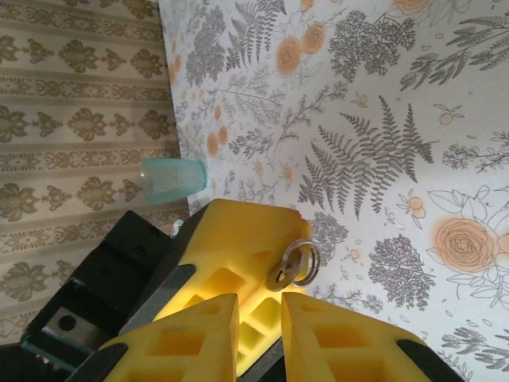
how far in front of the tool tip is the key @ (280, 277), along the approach Approx. 10 mm.
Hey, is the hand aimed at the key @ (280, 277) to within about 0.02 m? Yes
